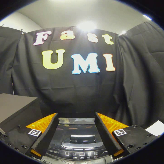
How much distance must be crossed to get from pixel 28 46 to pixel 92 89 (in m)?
1.177

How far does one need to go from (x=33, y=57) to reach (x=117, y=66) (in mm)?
1176

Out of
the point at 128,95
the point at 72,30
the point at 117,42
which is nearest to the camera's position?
the point at 128,95

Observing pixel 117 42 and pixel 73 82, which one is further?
pixel 117 42

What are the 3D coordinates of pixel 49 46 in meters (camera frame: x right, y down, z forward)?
(-0.457, -0.593, 0.881)

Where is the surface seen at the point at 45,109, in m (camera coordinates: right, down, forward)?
(-0.493, 0.424, 0.869)

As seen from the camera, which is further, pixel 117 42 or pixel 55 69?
pixel 117 42

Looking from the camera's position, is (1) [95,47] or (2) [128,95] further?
(1) [95,47]

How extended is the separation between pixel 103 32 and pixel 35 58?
1.235 meters

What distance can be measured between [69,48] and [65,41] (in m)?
0.181

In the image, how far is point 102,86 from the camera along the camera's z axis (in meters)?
0.954

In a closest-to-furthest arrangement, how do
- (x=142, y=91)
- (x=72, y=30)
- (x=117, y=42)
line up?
(x=142, y=91) → (x=72, y=30) → (x=117, y=42)

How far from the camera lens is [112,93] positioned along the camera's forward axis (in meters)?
0.984

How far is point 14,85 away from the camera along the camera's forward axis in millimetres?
707

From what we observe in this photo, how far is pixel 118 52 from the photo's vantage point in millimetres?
1014

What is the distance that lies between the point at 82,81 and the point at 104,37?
0.950 m

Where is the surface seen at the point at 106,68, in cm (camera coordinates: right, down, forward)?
(33.2, -21.4, 95.1)

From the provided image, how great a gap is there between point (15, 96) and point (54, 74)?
2.016 feet

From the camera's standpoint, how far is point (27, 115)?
8.68 inches

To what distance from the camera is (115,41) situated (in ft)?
3.446

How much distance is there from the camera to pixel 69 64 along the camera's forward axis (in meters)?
0.906

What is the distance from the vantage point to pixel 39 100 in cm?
85.9

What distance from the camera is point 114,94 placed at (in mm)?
980
